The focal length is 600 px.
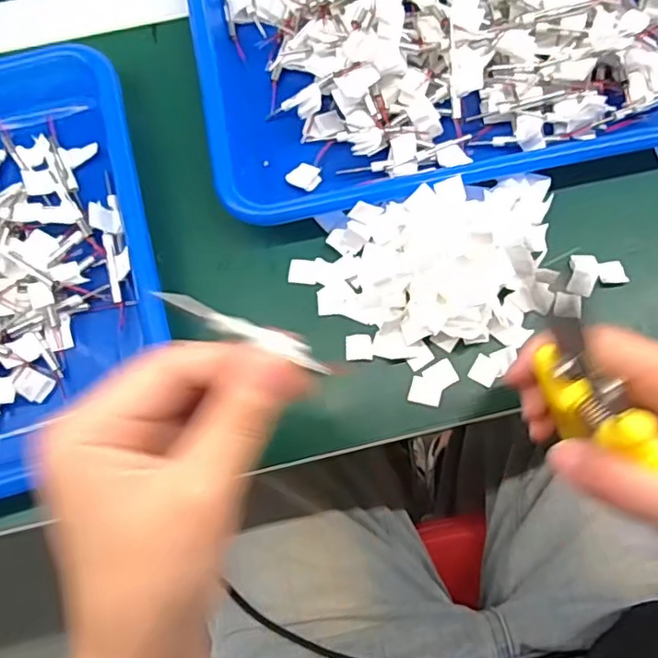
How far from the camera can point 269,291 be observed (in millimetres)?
346

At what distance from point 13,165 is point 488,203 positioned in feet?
0.930

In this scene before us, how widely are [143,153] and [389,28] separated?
0.550ft

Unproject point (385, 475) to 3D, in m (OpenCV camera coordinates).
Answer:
(0.071, 0.177, 0.726)

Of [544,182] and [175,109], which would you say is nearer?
[544,182]

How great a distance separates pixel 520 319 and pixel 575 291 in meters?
0.038

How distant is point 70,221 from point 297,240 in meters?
0.128

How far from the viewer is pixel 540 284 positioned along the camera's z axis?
0.322 m

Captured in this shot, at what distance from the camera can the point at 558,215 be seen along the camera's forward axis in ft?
1.081

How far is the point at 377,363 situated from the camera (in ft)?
1.079

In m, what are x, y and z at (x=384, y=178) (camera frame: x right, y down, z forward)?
(0.034, -0.089, 0.346)

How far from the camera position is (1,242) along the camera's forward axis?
0.341 meters

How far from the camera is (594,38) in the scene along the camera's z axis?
1.067ft

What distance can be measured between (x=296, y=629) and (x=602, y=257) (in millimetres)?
335

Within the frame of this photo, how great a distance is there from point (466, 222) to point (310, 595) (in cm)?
30.2

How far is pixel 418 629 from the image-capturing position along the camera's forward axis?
437mm

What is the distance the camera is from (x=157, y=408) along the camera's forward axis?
0.209 metres

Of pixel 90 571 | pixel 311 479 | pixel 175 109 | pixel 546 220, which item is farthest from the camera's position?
pixel 311 479

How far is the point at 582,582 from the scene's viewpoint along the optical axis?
1.535 feet

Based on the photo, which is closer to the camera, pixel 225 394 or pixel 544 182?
pixel 225 394

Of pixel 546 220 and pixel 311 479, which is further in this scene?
pixel 311 479

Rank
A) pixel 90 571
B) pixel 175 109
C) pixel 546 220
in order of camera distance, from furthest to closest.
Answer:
pixel 175 109, pixel 546 220, pixel 90 571

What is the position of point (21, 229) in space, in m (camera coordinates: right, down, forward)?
(-0.169, -0.056, 0.350)
